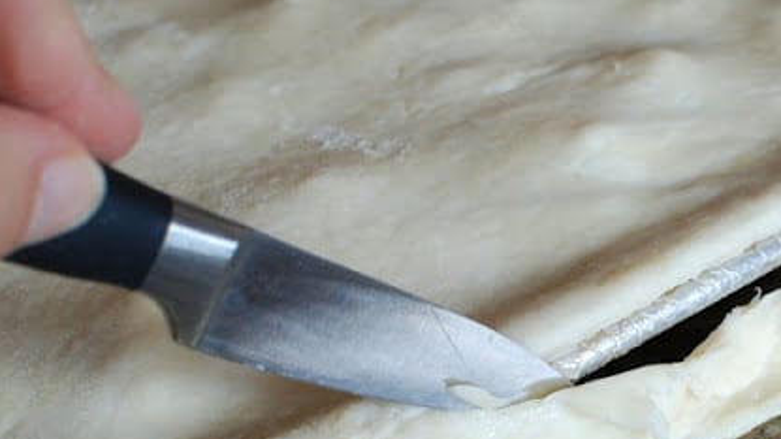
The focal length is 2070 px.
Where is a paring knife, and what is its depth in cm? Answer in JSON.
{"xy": [286, 304], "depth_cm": 45.3}
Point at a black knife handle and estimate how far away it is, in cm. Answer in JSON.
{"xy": [110, 236], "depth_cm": 41.6}
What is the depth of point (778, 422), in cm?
53.3
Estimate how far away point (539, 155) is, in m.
0.55
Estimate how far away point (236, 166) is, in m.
0.55
